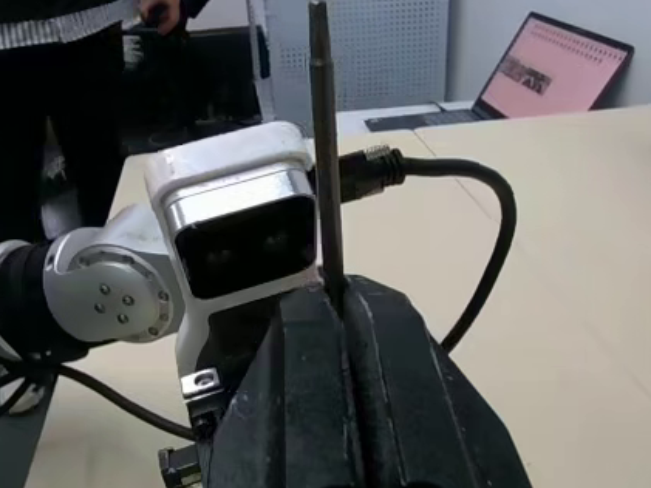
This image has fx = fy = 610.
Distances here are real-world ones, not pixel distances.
Going straight from pixel (300, 150) to pixel (221, 379) covers 2.9 in.
The distance between the lens and pixel (393, 178) is 7.5 in.
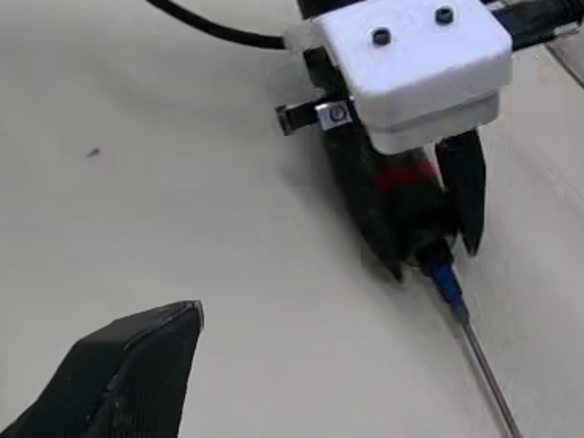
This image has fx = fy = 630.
Going straight from pixel (149, 394) to pixel (432, 8) covers 6.0 in.
The distance between the lens and pixel (432, 8) is 7.5 in.
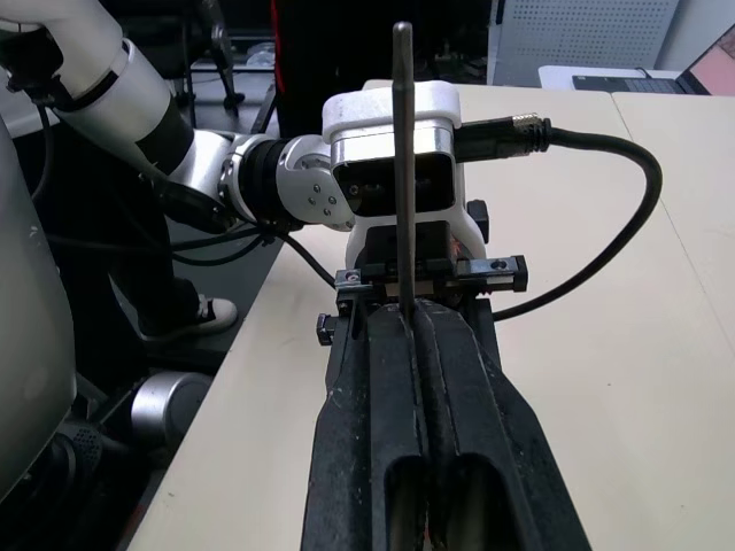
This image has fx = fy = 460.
Going straight from pixel (597, 262) to pixel (30, 32) covers 11.8 in.
The distance between the lens and pixel (597, 262) is 7.8 in.
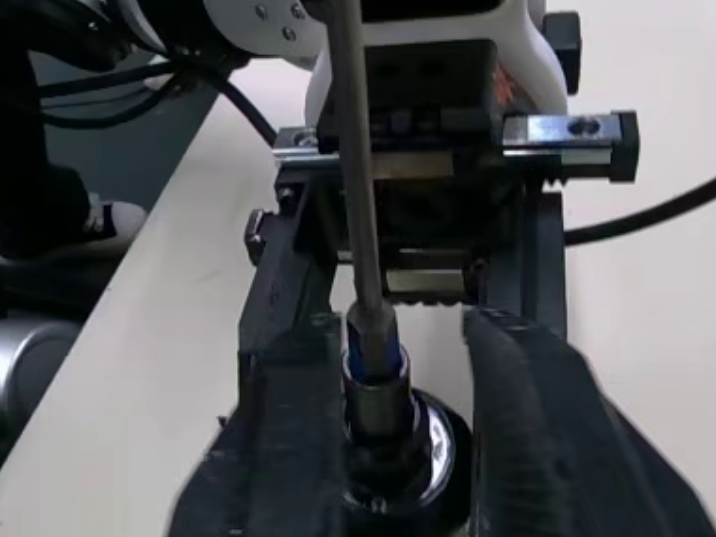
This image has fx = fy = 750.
Going straight from pixel (553, 477) to pixel (108, 61) covers 11.9 in.
The distance between the lens and pixel (360, 509) is 4.4 in.
